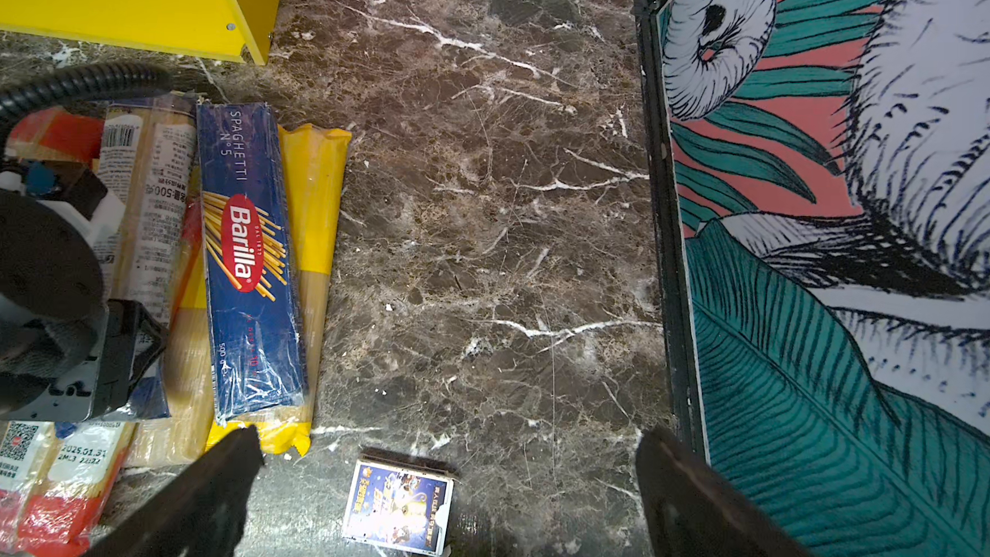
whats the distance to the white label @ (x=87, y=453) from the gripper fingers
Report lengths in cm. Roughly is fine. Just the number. 37
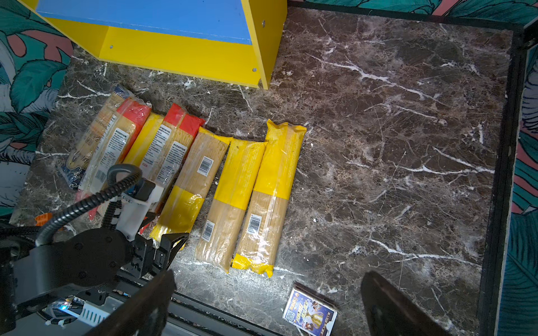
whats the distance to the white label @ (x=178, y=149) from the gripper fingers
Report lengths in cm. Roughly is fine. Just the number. 41
